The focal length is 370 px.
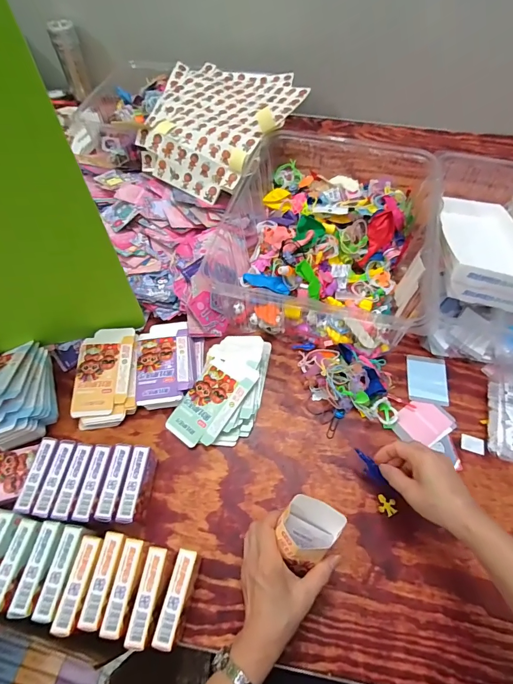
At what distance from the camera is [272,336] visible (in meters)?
0.664

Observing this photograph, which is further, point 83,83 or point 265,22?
point 265,22

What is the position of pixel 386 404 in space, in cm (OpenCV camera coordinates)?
(20.4, 9.9, 58.3)

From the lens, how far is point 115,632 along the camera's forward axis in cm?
39.5

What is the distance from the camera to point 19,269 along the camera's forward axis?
61.8cm

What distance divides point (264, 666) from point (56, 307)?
1.886 feet

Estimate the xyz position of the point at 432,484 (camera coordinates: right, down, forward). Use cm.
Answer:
(20.1, 16.3, 42.6)

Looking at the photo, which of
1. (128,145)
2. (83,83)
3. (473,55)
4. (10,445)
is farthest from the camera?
(473,55)

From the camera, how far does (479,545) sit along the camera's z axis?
0.378 metres

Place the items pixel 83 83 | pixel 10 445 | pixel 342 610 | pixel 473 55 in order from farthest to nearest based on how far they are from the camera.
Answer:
pixel 473 55
pixel 83 83
pixel 10 445
pixel 342 610

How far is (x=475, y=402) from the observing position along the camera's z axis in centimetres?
59.2

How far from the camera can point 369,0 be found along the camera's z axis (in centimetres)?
153.1

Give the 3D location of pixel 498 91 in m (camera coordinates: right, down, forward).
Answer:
(0.895, -0.927, 1.370)

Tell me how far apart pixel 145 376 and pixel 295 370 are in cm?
24.7

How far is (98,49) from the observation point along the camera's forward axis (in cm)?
110.3

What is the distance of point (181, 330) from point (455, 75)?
1616 millimetres

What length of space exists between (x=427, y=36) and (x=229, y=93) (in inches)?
44.28

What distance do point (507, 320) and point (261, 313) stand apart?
419 millimetres

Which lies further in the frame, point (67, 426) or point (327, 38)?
point (327, 38)

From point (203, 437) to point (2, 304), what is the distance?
405mm

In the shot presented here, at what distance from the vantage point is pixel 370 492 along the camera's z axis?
1.715ft

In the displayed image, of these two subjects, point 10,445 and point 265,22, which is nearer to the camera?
point 10,445

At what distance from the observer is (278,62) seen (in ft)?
6.001
